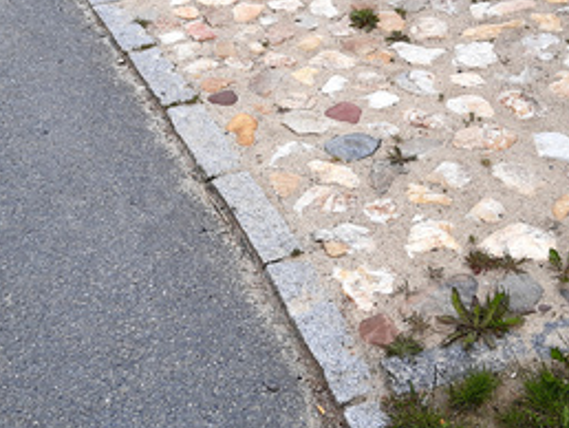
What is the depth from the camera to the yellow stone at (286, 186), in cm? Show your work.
Edge pixels: (268, 178), (301, 178)
Real size parallel to the image plane ≈ 15.8 cm
Size in pixels = 301 - 268 = 33 px
Focal length ≈ 820 px
Distance = focal length * real size / size in pixels = 820 * 15.8 / 33 = 392.6 cm
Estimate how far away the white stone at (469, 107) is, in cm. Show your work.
Edge pixels: (445, 103), (494, 110)
Real size parallel to the image plane ≈ 26.7 cm
Size in pixels = sqrt((494 - 445)^2 + (110 - 103)^2) = 49 px
Distance = focal length * real size / size in pixels = 820 * 26.7 / 49 = 446.8 cm
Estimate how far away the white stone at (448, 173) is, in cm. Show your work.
Edge pixels: (430, 177), (470, 177)
Real size parallel to the image plane ≈ 19.6 cm
Size in pixels = 470 - 430 = 40 px
Distance = focal length * real size / size in pixels = 820 * 19.6 / 40 = 401.8 cm
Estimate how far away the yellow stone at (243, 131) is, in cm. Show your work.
Edge pixels: (242, 112), (242, 146)
Real size parallel to the image plane ≈ 17.8 cm
Size in pixels = 146 - 112 = 34 px
Distance = focal length * real size / size in pixels = 820 * 17.8 / 34 = 429.3 cm
